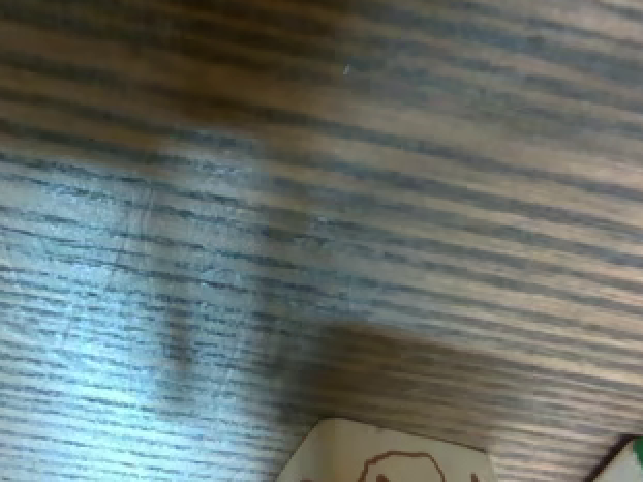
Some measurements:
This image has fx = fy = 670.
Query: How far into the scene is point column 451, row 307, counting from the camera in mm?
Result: 91
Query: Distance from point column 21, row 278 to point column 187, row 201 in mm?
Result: 24
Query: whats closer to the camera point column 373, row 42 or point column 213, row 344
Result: point column 373, row 42
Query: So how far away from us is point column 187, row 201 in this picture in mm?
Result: 77
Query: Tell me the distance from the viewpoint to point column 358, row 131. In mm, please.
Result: 74
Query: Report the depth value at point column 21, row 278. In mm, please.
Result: 80
